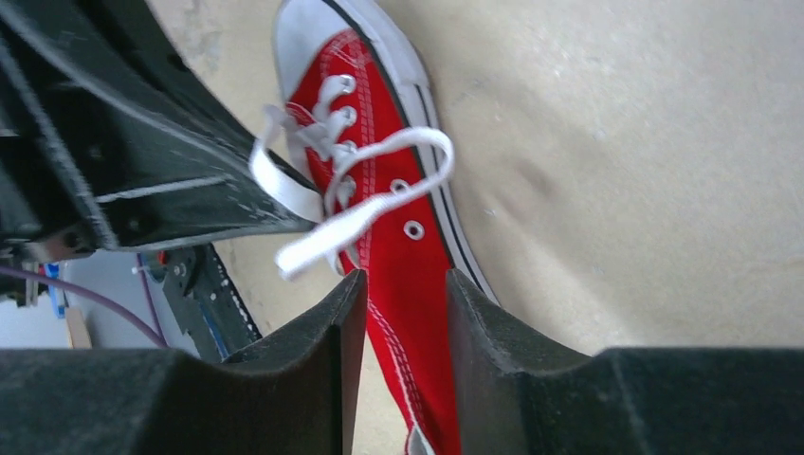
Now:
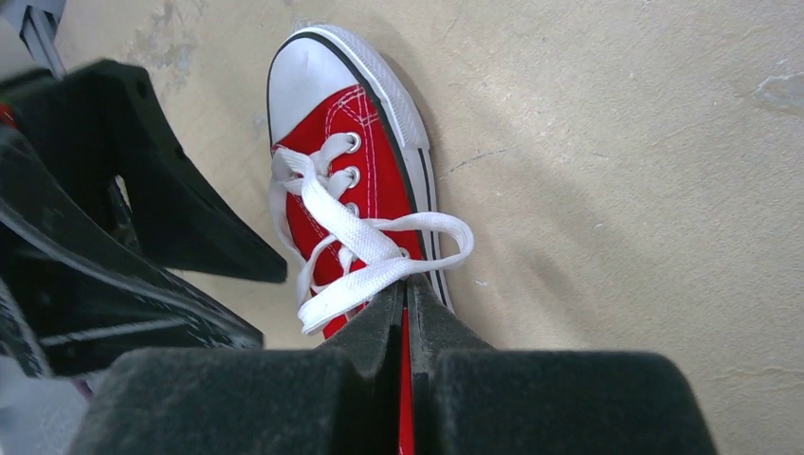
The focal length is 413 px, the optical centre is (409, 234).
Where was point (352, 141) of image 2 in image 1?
[345, 82]
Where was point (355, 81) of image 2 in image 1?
[346, 26]
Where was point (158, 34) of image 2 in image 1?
[191, 27]
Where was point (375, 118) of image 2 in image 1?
[368, 58]
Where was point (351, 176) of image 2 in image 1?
[347, 116]
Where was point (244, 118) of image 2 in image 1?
[268, 91]
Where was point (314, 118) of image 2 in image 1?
[312, 68]
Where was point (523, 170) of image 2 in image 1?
[521, 90]
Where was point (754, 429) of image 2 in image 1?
[780, 327]
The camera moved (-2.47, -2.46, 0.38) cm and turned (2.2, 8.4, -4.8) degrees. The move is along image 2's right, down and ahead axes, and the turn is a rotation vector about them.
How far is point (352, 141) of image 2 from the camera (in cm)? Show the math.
Same point in image 1: (345, 82)
Lens distortion: small
With the camera's turn undone = (345, 82) rotated by (-2.2, -8.4, 4.8) degrees = (295, 88)
Disparity in x = 295 − 352 = -57 px
Pixels from centre = 295 − 409 = -114 px
Depth = (focal length × move right − pixels from centre × move ahead) ÷ disparity = (413 × (-2.47) − (-114) × 0.38) ÷ (-57) = (-1020.11 − (-43.32)) ÷ (-57) = -976.79 ÷ (-57) = 17.1 cm
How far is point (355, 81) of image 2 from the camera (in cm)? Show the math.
Same point in image 1: (346, 26)
Lens distortion: small
With the camera's turn undone = (346, 26) rotated by (-2.2, -8.4, 4.8) degrees = (302, 32)
Disparity in x = 302 − 355 = -53 px
Pixels from centre = 302 − 409 = -107 px
Depth = (focal length × move right − pixels from centre × move ahead) ÷ disparity = (413 × (-2.47) − (-107) × 0.38) ÷ (-53) = (-1020.11 − (-40.66)) ÷ (-53) = -979.45 ÷ (-53) = 18.5 cm
